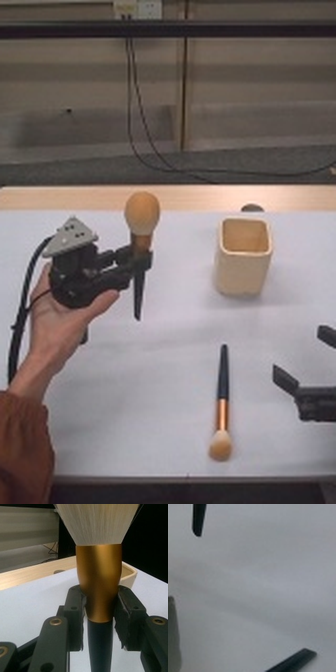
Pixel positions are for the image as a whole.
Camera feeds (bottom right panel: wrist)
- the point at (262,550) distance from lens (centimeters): 39.6
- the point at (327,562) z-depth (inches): 13.6
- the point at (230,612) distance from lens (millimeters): 302
